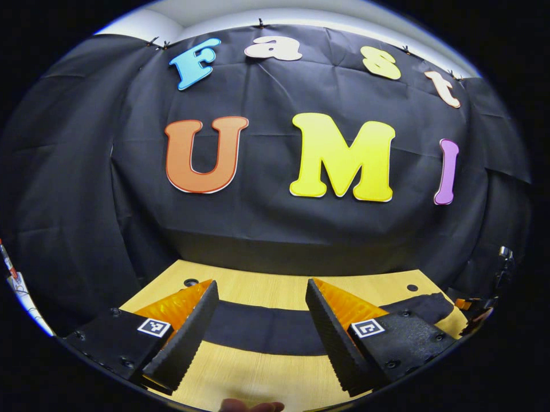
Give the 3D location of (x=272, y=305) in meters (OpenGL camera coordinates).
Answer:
(-0.003, -0.337, -0.472)

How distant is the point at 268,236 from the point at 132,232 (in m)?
0.610

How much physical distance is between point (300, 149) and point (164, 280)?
0.694m

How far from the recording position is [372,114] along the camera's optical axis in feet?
1.562

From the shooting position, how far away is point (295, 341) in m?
0.322

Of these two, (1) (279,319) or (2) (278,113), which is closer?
(1) (279,319)

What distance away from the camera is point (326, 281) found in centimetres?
60.2

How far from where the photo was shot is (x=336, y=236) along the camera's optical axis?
56.7 centimetres

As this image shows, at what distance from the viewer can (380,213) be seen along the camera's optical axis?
53.5 cm

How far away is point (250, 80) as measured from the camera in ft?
1.674

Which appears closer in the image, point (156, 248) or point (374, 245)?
point (374, 245)

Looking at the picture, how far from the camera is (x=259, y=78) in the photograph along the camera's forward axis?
503mm

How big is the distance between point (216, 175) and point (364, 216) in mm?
502

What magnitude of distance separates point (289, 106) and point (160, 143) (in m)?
0.503

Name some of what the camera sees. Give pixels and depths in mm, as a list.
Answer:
- jeans (263, 329): 364 mm

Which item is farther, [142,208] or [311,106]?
[142,208]

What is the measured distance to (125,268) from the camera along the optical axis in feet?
1.871

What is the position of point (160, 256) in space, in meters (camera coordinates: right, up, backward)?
(-0.516, -0.260, -0.685)
